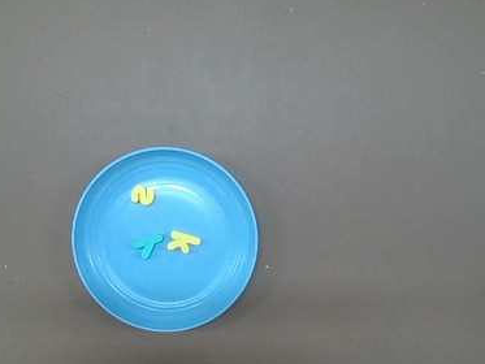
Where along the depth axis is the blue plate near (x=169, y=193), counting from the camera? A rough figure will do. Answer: It's 55 cm away.
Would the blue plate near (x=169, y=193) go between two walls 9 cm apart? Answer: no
